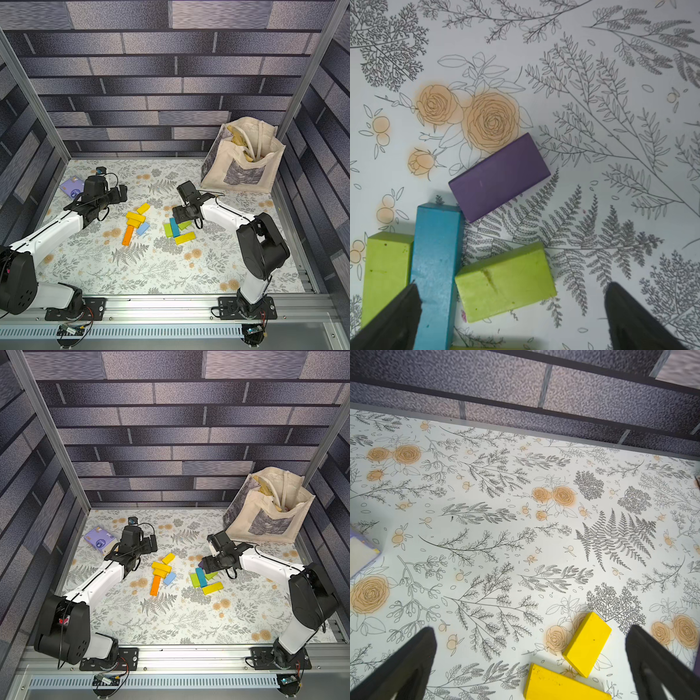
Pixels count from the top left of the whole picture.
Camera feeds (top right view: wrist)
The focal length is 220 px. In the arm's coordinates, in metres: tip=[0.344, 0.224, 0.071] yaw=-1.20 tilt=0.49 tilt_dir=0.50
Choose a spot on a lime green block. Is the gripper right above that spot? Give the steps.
Lime green block: at (504, 281)
Where the gripper would land: (515, 256)
Error right in the image ≈ -0.007 m
Error up in the image ≈ -0.015 m
Image right, in the arm's axes = (cos(yaw), sin(yaw)) = (cos(-1.20), sin(-1.20)) = (0.362, -0.932)
Image up, in the arm's axes = (-sin(yaw), cos(yaw)) = (0.932, 0.362)
Move = error right × image right + error up × image up = -0.007 × (0.362, -0.932) + (-0.015) × (0.932, 0.362) = (-0.017, 0.001) m
Goal = tip + move = (0.344, 0.224) + (-0.017, 0.001) = (0.327, 0.225) m
Distance to move = √((-0.017)² + 0.001²) = 0.017 m
Lined up (within 0.02 m)? 0.017 < 0.02, so yes
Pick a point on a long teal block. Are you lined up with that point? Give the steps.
Long teal block: at (435, 277)
Where the gripper would land: (515, 256)
Error right in the image ≈ -0.053 m
Error up in the image ≈ -0.015 m
Image right, in the arm's axes = (cos(yaw), sin(yaw)) = (cos(-1.20), sin(-1.20)) = (0.362, -0.932)
Image up, in the arm's axes = (-sin(yaw), cos(yaw)) = (0.932, 0.362)
Move = error right × image right + error up × image up = -0.053 × (0.362, -0.932) + (-0.015) × (0.932, 0.362) = (-0.033, 0.044) m
Goal = tip + move = (0.344, 0.224) + (-0.033, 0.044) = (0.311, 0.268) m
Distance to move = √((-0.033)² + 0.044²) = 0.055 m
Lined up (within 0.02 m)? 0.055 ≥ 0.02, so no
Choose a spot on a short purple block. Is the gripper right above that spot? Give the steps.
Short purple block: at (499, 176)
Where the gripper would land: (515, 256)
Error right in the image ≈ -0.010 m
Error up in the image ≈ 0.048 m
Image right, in the arm's axes = (cos(yaw), sin(yaw)) = (cos(-1.20), sin(-1.20)) = (0.362, -0.932)
Image up, in the arm's axes = (-sin(yaw), cos(yaw)) = (0.932, 0.362)
Move = error right × image right + error up × image up = -0.010 × (0.362, -0.932) + 0.048 × (0.932, 0.362) = (0.041, 0.027) m
Goal = tip + move = (0.344, 0.224) + (0.041, 0.027) = (0.385, 0.251) m
Distance to move = √(0.041² + 0.027²) = 0.049 m
Lined up (within 0.02 m)? 0.049 ≥ 0.02, so no
